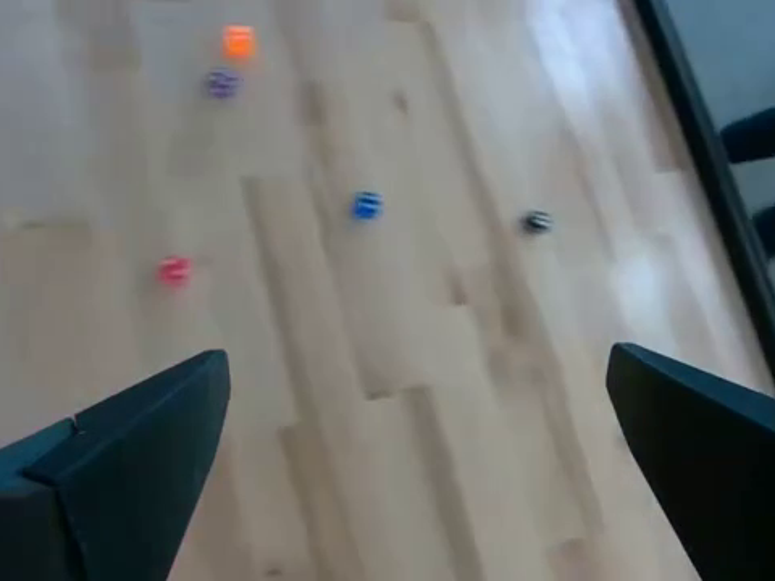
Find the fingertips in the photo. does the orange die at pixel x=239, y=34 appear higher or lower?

higher

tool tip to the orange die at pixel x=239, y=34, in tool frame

105 mm to the left, 90 mm up and 283 mm forward

